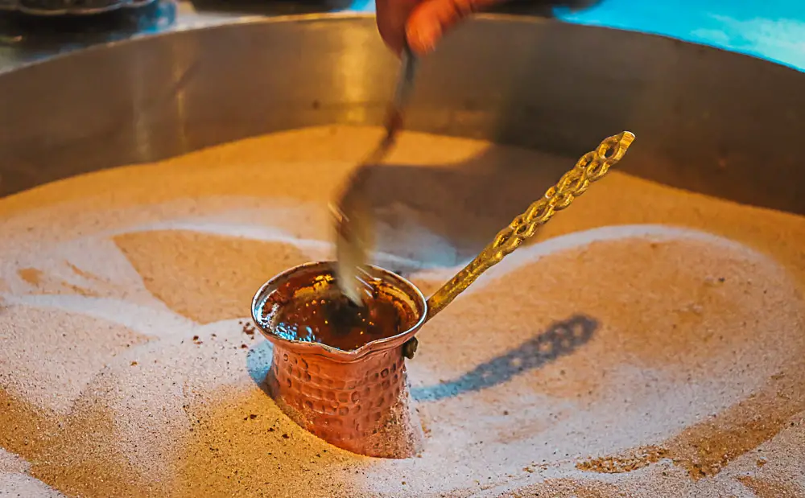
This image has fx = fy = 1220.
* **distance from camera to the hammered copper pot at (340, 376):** 49.1 centimetres.
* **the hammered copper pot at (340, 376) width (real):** 7.1 centimetres.
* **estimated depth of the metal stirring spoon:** 52.9 centimetres.
